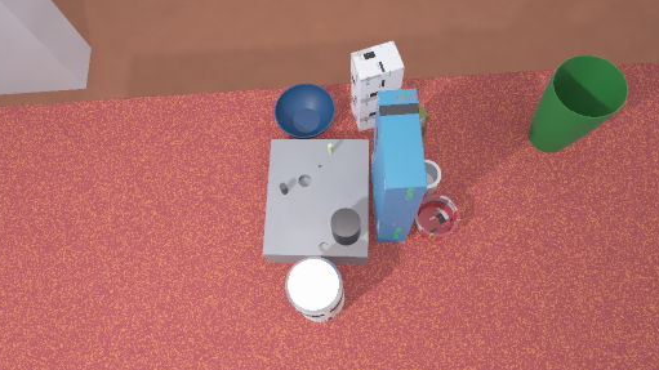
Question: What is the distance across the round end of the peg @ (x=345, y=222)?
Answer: 3.7 cm

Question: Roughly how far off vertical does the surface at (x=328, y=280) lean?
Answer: 90°

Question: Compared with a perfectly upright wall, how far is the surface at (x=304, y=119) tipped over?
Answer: 90°

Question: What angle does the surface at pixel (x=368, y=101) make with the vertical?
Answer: 0°

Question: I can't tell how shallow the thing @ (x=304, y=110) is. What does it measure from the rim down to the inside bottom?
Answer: 3.3 cm

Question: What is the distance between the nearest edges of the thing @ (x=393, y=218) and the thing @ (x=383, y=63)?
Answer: 6.8 cm

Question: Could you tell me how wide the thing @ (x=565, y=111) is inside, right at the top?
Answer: 8.5 cm

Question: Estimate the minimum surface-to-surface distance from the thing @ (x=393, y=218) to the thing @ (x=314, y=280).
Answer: 7.6 cm

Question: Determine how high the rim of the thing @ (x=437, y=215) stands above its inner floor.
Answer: 3.3 cm

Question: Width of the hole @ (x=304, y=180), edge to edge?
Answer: 1.8 cm

